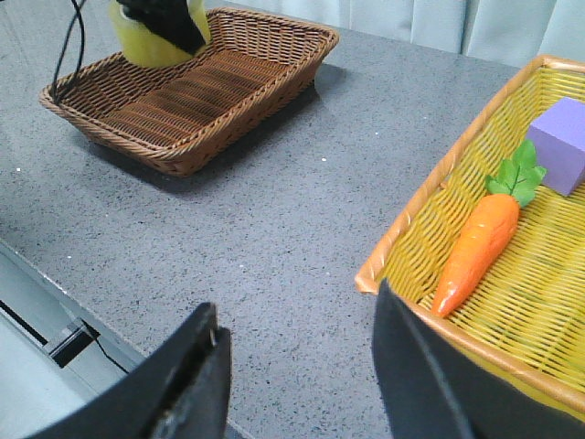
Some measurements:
Operator: Determine the distance from the surface at (x=88, y=271) to the surface at (x=102, y=145).
Robot: 8.2 in
Operator: Determine the distance from the surface at (x=413, y=110) to the surface at (x=462, y=101).
Robot: 2.7 in
Operator: Determine the distance from the surface at (x=139, y=297) to the surface at (x=180, y=294).
Robot: 1.4 in
Operator: Tell me by how much the surface at (x=102, y=145) is farther from the camera than the surface at (x=451, y=368).
Robot: 19.5 in
